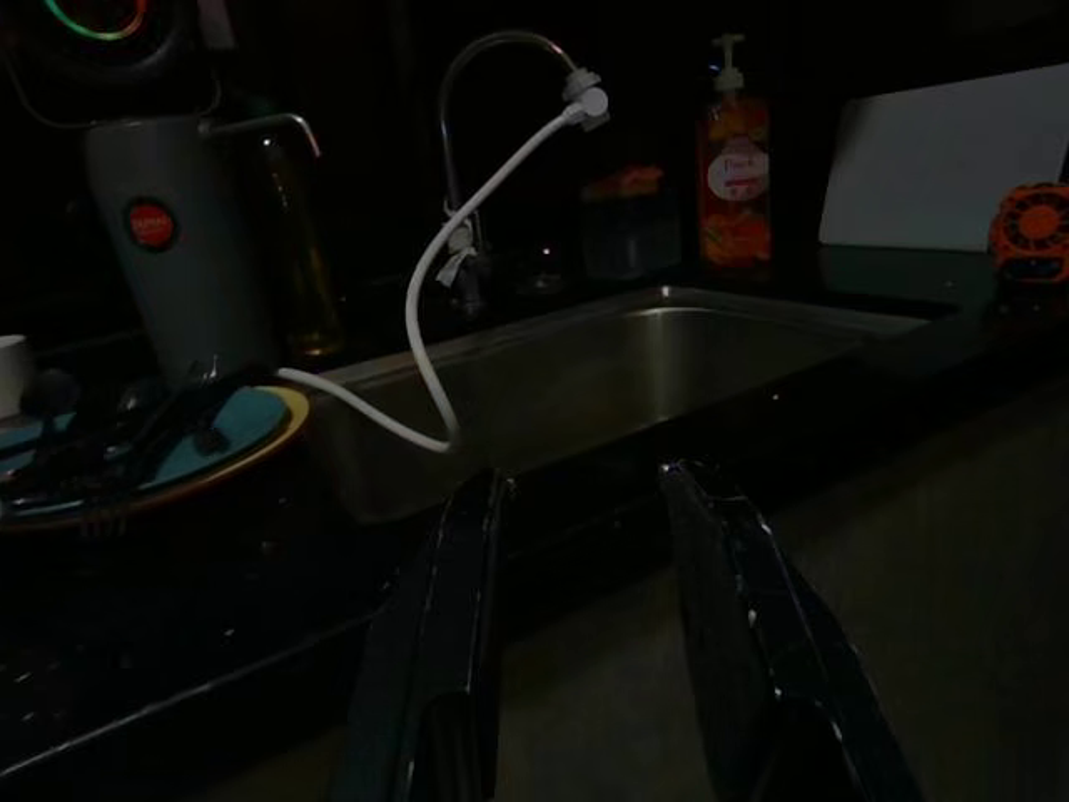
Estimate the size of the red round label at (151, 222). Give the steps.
Physical span ≈ 4.0 cm
Edge pixels: (151, 201), (151, 249)
Span in pixels = 249 − 201 = 48 px
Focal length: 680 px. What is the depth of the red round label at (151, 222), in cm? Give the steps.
Depth = focal length × physical span / span in pixels = 680 × 4.0 / 48 = 56.7 cm
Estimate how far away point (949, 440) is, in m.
0.506
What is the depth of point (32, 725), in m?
0.239
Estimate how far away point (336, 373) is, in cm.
70.6
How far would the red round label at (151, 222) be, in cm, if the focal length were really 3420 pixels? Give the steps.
Depth = focal length × physical span / span in pixels = 3420 × 4.0 / 48 = 285.0 cm
